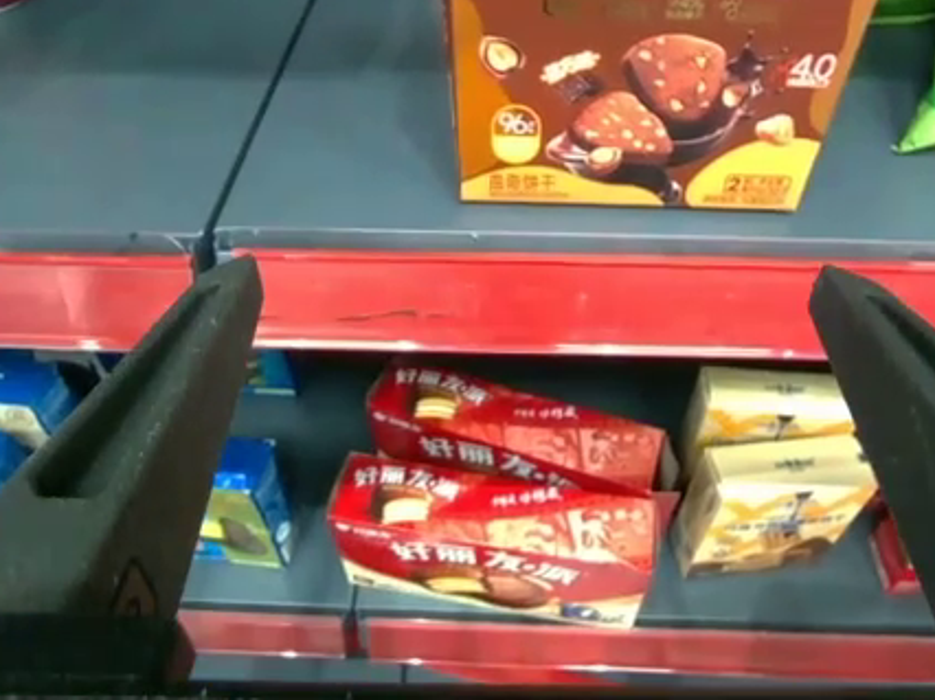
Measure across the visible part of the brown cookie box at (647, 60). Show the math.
Real span ≈ 14.2 cm
Endpoints: (453, 60), (852, 60)
Span in the image = 852 − 453 = 399 px
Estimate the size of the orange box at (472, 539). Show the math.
Real span ≈ 24.7 cm
Endpoints: (330, 518), (652, 566)
Span in the image = √((652 − 330)² + (566 − 518)²) = 326 px
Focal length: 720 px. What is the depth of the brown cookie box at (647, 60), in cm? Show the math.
Depth = focal length × real span ÷ span in the image = 720 × 14.2 ÷ 399 = 25.6 cm
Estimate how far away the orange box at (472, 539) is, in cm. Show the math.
Depth = focal length × real span ÷ span in the image = 720 × 24.7 ÷ 326 = 54.6 cm
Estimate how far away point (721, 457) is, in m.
0.56
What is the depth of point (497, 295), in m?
0.29
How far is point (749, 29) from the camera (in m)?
0.25
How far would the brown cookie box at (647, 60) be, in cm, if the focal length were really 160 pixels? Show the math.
Depth = focal length × real span ÷ span in the image = 160 × 14.2 ÷ 399 = 5.7 cm
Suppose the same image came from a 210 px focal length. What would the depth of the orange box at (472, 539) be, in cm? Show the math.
Depth = focal length × real span ÷ span in the image = 210 × 24.7 ÷ 326 = 15.9 cm
